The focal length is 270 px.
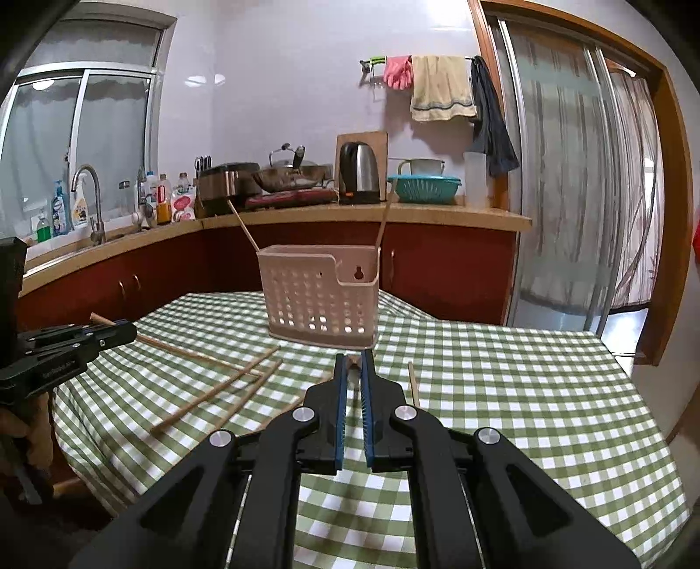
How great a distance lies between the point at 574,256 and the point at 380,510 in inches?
65.56

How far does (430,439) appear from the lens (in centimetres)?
6.3

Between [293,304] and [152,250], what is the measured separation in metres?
0.704

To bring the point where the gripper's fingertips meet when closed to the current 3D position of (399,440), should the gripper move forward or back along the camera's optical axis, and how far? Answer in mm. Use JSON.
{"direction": "back", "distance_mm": 61}

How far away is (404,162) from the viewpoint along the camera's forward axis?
3.134 ft

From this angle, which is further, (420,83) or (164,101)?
(164,101)

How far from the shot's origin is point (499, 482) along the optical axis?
4.4 centimetres

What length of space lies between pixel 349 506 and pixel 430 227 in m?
0.643

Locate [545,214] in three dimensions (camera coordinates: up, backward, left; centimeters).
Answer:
(45.5, -116.8, -108.6)

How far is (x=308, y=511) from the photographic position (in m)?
0.166

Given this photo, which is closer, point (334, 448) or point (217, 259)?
point (334, 448)

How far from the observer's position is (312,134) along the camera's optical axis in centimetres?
121.5

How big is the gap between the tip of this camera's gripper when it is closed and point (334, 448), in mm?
64

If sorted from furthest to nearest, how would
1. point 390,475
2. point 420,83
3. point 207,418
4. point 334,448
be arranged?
point 420,83, point 207,418, point 390,475, point 334,448

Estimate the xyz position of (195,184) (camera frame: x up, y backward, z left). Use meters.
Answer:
(0.578, -1.143, 0.816)

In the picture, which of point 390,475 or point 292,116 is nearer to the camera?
point 390,475

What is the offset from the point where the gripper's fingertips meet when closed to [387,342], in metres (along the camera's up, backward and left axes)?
(-0.038, -0.287, -0.054)

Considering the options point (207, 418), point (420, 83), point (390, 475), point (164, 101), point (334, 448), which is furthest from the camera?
point (164, 101)

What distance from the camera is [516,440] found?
211 mm

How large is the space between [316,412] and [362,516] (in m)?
0.163

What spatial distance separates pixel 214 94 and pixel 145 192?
2.960 ft

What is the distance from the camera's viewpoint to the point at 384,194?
112.8 cm

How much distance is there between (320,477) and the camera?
19.9 centimetres

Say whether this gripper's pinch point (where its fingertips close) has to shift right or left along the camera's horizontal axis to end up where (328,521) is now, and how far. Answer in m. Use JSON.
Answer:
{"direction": "left", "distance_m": 0.020}

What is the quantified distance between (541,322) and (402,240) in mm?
1278

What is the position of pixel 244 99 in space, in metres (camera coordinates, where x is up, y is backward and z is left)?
(1.222, -1.242, 0.669)

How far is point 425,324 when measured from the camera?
469 mm
